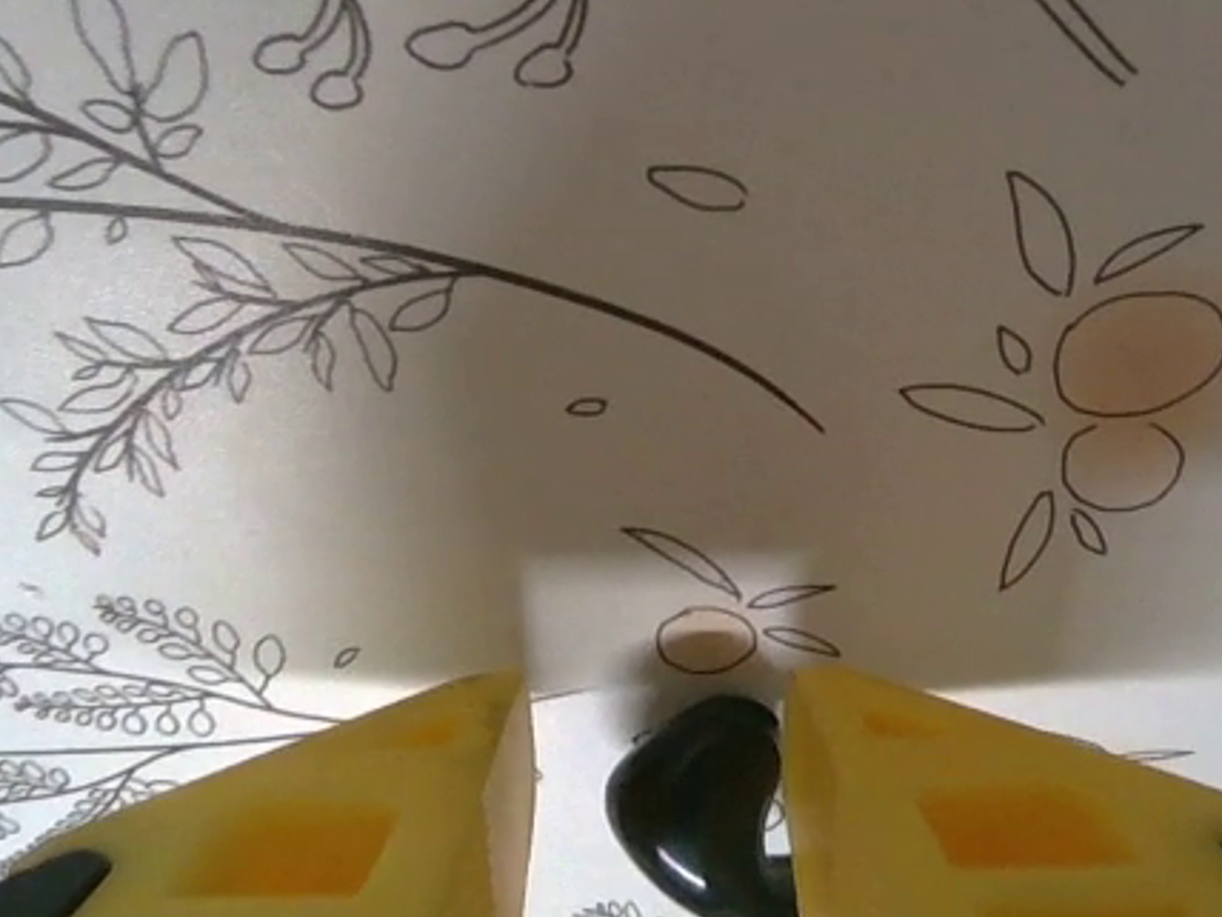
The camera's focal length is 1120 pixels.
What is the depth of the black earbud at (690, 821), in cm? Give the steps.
True size ≈ 1.3 cm
Opposite edges: (615, 830), (765, 813)
Size in the image = √((765 - 615)² + (830 - 813)²) = 151 px
Depth = focal length × true size / size in the image = 1120 × 1.3 / 151 = 9.6 cm
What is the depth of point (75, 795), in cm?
10.7
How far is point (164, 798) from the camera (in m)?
0.069
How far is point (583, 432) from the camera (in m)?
0.086
